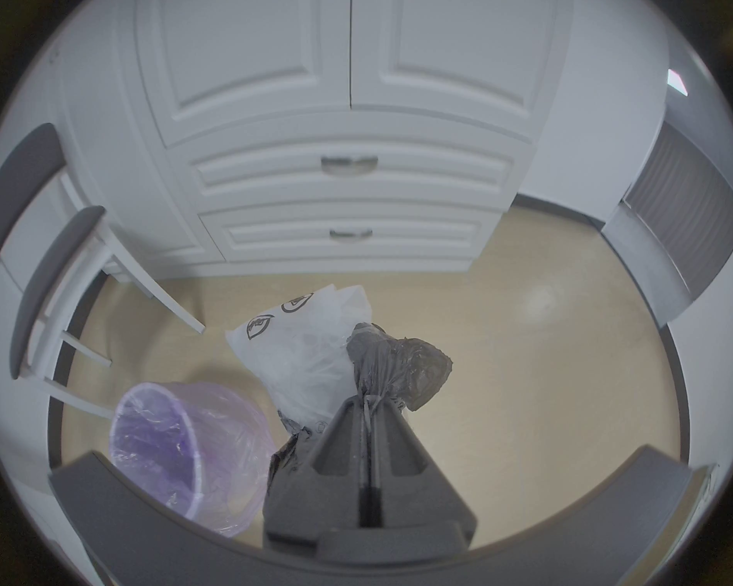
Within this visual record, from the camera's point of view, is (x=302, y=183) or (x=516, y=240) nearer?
(x=302, y=183)

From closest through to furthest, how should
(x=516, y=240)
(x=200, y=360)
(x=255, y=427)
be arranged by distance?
(x=255, y=427)
(x=200, y=360)
(x=516, y=240)

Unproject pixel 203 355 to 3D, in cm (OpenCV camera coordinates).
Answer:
(-46.5, 17.7, 46.0)

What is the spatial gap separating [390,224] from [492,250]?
0.536 m

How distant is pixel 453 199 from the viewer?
417 millimetres

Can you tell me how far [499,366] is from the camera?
0.475 metres

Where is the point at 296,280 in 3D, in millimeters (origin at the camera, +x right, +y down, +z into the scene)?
(-225, -39, 619)

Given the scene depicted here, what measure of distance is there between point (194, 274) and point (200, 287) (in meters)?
0.061

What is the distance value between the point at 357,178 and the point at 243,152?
0.238 meters

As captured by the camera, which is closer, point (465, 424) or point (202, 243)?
point (465, 424)

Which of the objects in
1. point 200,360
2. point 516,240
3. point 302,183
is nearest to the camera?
point 302,183

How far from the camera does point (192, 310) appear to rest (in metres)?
0.536

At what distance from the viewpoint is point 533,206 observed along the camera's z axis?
42.05 inches

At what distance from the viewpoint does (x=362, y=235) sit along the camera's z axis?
0.508m

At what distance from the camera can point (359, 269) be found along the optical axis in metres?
0.634

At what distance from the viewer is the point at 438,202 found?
1.404 feet

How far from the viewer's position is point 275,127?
10.88 inches

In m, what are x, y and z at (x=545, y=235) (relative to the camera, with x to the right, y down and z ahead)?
(1.009, -0.324, 0.874)

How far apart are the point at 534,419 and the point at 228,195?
37.47 inches

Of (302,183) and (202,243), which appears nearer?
(302,183)

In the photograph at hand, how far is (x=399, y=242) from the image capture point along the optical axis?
1.755 feet

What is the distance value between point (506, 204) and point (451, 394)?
1.619ft

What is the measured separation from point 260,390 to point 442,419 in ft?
1.462
